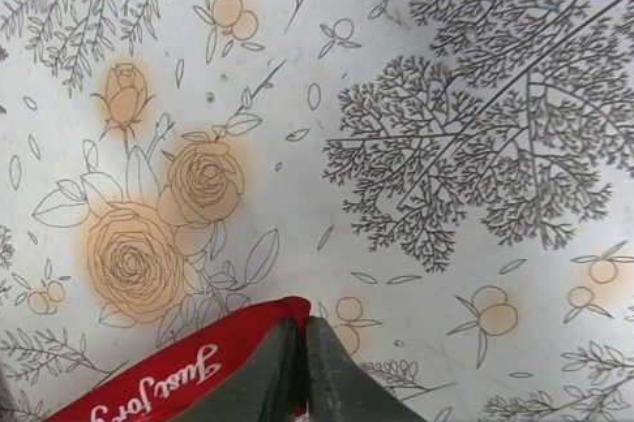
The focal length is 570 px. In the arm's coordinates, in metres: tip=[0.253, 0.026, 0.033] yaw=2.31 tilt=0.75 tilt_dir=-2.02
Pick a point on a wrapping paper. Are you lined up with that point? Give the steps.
Wrapping paper: pixel (492, 143)
Where the gripper would land if lowered straight down: (301, 330)
Offset right in the picture: about 0.045 m
Offset up in the picture: about 0.048 m
Picture right, in the arm's axes = (cos(yaw), sin(yaw)) = (cos(2.31), sin(2.31)) = (-0.674, 0.739)
Picture up, in the arm's axes = (-sin(yaw), cos(yaw)) = (-0.739, -0.674)
Move = offset right * picture right + offset up * picture up = 0.045 * (-0.674, 0.739) + 0.048 * (-0.739, -0.674) = (-0.066, 0.001) m
Target = tip + move = (0.253, 0.026) + (-0.066, 0.001) = (0.187, 0.027) m
Length of the move = sqrt((-0.066)^2 + 0.001^2) = 0.066 m
Lined up (within 0.02 m)? 0.066 >= 0.02, so no
